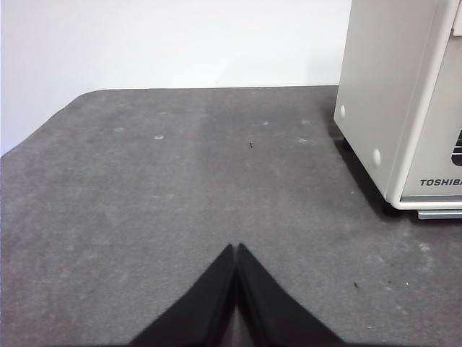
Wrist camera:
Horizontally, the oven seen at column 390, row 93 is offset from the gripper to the right.
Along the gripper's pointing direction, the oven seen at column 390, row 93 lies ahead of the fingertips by 20 cm.
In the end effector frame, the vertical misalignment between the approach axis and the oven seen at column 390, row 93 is 3 cm up.
